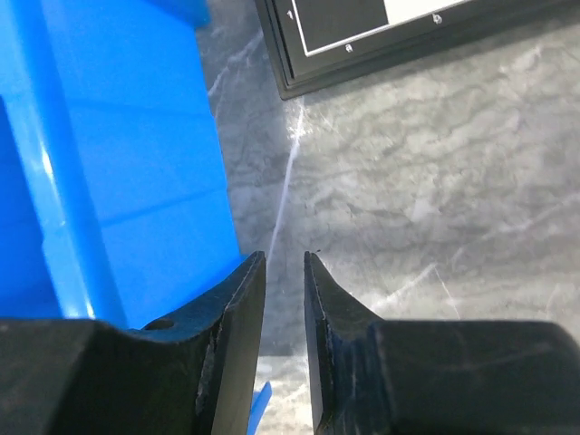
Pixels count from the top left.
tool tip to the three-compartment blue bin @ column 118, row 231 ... 6.6 centimeters.
